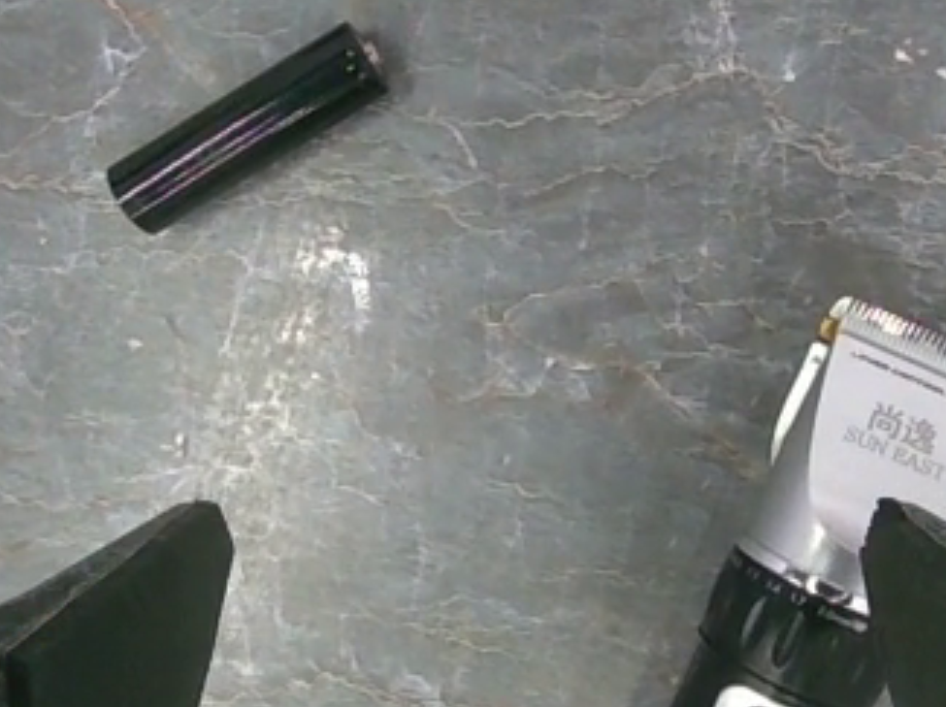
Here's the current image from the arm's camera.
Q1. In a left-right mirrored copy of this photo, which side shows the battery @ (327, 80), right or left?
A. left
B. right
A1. B

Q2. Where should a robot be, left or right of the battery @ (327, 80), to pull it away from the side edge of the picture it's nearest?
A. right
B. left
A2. A

